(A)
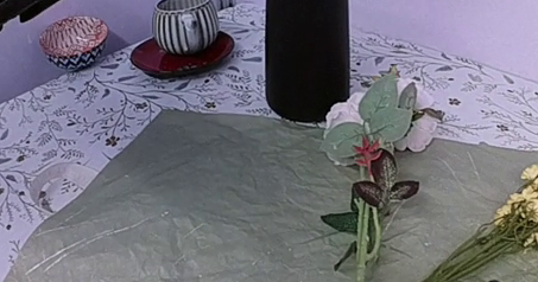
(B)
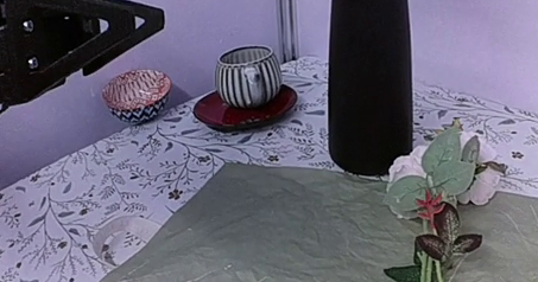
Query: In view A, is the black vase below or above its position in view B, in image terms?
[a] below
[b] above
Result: b
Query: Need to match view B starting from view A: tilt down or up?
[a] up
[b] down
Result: a
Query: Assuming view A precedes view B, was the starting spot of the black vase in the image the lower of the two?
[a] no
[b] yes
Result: a
